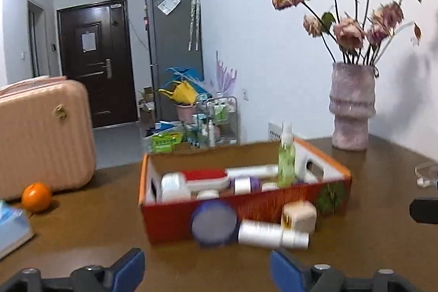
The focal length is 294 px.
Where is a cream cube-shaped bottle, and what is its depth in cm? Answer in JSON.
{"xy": [299, 216], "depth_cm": 39.1}
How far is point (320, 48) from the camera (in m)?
1.111
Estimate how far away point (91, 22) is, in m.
3.910
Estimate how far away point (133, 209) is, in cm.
52.1
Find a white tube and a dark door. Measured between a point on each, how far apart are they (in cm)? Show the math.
White tube: at (269, 235), depth ≈ 38.3 cm
Dark door: at (96, 61), depth ≈ 419.3 cm
Difference in the image plane ≈ 275.4 cm
Depth difference = 419.3 - 38.3 = 381.0 cm
Total distance = √(difference in the image plane² + depth difference²) = √(275.4² + 381.0²) = 470.1 cm
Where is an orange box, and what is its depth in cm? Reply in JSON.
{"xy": [171, 221], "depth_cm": 39.7}
